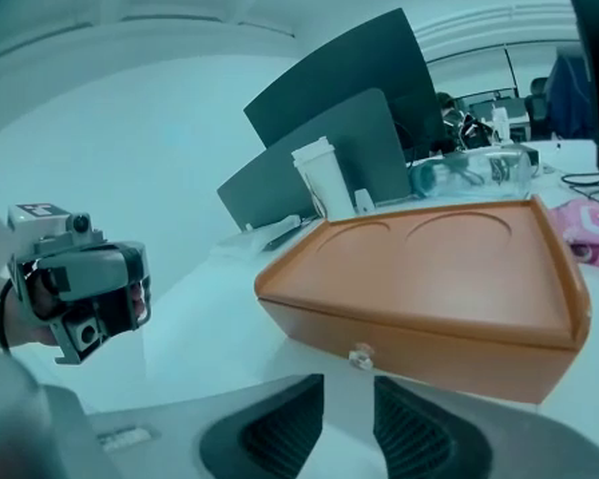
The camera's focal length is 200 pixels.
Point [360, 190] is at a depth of 48.7 cm.
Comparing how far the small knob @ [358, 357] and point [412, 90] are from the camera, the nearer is the small knob @ [358, 357].
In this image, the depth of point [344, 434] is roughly 10.1 cm.
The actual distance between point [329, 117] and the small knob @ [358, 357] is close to 48.9 cm.
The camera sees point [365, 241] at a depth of 19.1 cm.
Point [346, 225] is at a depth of 25.1 cm.
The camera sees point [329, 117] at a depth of 44.3 cm.
